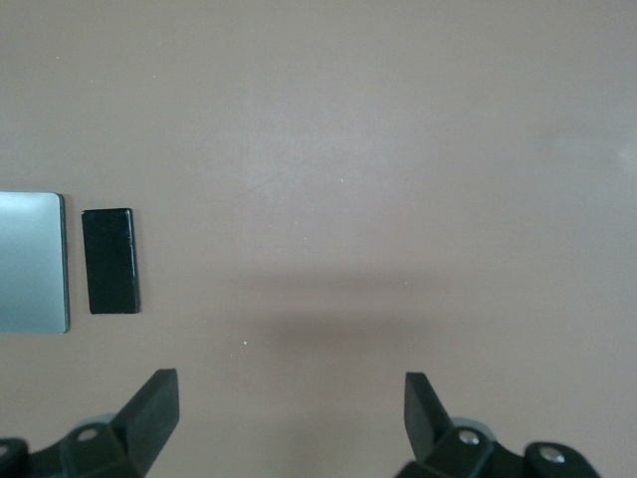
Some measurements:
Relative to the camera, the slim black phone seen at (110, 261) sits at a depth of 56.6 centimetres.
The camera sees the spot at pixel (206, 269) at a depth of 57.3 centimetres.
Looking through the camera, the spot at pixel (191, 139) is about 55.3 centimetres away.
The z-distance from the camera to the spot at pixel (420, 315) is 57.7 centimetres.
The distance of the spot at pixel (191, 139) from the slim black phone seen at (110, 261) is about 21.6 centimetres.
